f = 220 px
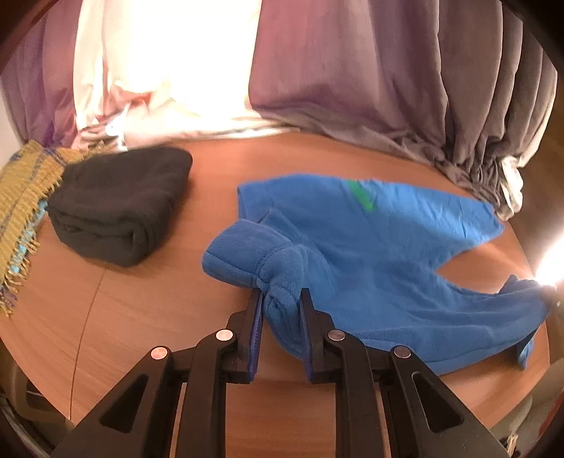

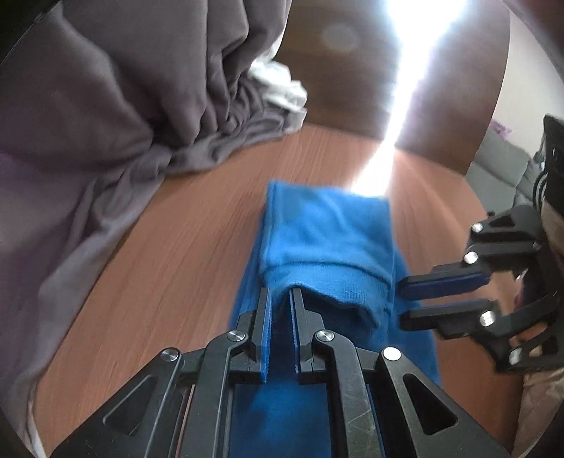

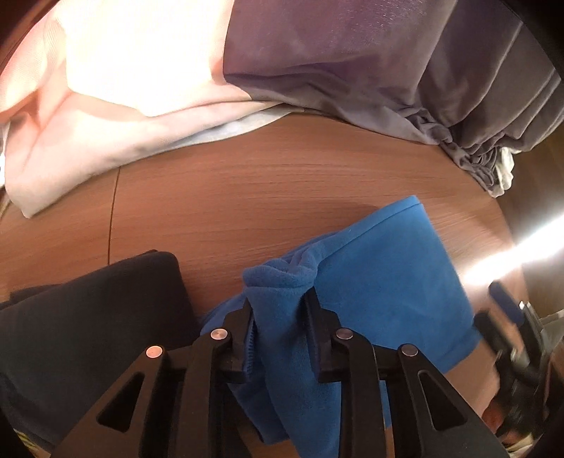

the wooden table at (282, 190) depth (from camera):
0.21 meters
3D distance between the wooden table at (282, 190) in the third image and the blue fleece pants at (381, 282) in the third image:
0.13 meters
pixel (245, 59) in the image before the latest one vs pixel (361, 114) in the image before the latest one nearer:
pixel (245, 59) in the image before the latest one
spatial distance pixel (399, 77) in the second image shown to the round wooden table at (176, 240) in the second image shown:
0.49 meters
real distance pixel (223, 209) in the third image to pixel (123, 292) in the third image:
0.12 meters
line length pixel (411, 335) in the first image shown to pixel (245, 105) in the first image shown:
0.52 meters
